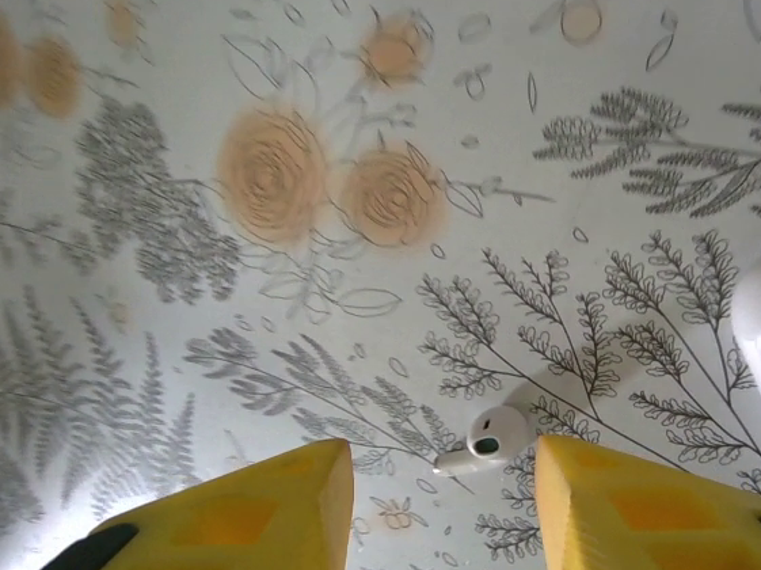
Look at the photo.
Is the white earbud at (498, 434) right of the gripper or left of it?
right
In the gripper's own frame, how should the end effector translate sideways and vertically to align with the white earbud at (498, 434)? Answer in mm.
14 millimetres to the right; 21 millimetres down
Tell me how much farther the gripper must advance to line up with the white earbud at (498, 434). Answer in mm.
about 30 millimetres
